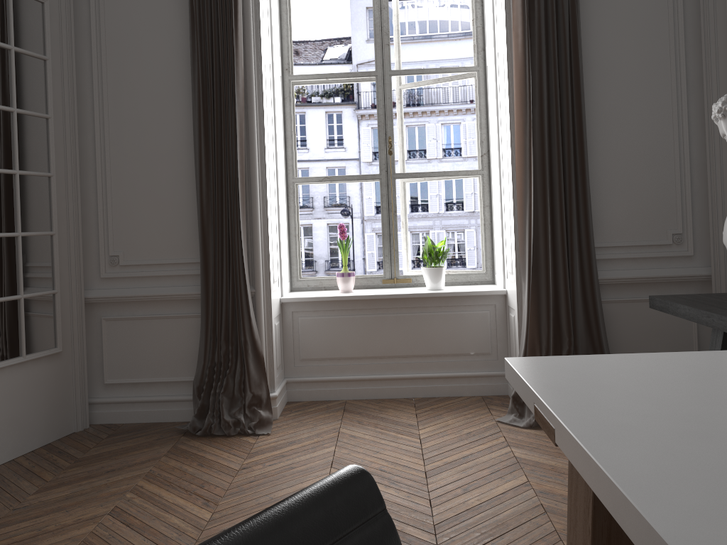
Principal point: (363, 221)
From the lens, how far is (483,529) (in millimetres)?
2329

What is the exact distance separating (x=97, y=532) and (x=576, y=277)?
106 inches

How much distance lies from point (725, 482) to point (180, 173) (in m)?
3.42

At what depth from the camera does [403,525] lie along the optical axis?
2.39m

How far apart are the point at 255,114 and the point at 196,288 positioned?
1115 mm

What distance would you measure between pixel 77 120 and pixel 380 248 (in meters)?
4.16

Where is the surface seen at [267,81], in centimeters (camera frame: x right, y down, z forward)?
(-61, -88, 396)

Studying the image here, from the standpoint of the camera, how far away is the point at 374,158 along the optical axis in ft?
24.1

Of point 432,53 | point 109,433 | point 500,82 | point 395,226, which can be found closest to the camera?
point 109,433

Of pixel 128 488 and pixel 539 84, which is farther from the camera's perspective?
pixel 539 84

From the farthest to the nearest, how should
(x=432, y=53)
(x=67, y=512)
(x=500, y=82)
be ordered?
(x=432, y=53)
(x=500, y=82)
(x=67, y=512)

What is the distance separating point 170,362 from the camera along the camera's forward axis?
3832mm

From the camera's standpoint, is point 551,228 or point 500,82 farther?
point 500,82

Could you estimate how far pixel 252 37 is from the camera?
3.78 meters

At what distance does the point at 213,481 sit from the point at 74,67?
252 centimetres

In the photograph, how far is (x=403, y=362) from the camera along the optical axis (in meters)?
4.14

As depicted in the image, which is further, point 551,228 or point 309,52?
point 309,52

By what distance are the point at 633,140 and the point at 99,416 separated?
3632 millimetres

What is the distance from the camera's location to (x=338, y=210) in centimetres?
733

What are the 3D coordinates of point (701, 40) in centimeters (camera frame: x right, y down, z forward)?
(196, -105, 364)

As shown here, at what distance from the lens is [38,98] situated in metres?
3.53

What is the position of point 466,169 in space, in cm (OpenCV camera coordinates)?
(119, -61, 727)

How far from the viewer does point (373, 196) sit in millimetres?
7345
